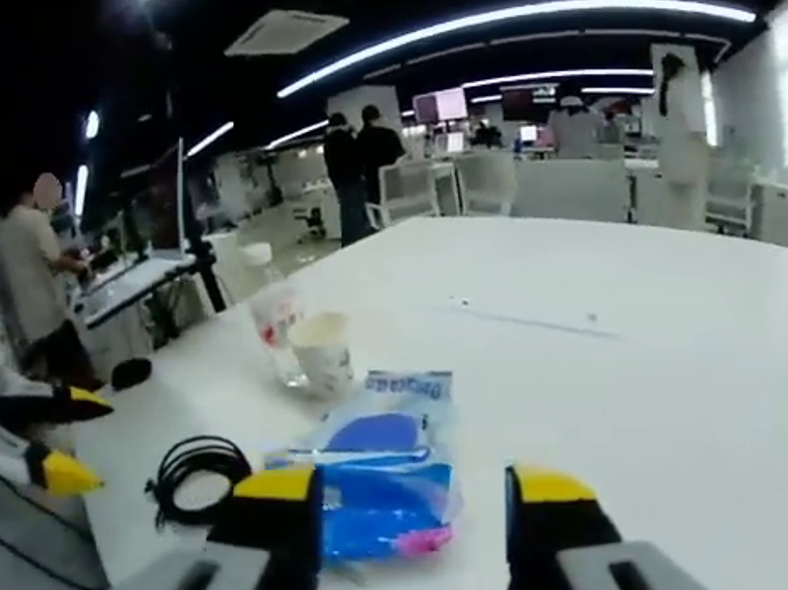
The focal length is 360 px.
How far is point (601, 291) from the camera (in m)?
0.511
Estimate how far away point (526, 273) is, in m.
0.627
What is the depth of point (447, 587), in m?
0.181
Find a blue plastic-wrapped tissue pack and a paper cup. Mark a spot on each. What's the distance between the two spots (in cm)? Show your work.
Blue plastic-wrapped tissue pack: at (379, 450), depth ≈ 29.4 cm
Paper cup: at (318, 337), depth ≈ 36.9 cm
Offset in the image plane ≈ 11.8 cm
Depth offset = 36.9 − 29.4 = 7.5 cm
Straight-line distance = √(offset in the image plane² + depth offset²) = √(11.8² + 7.5²) = 14.0 cm
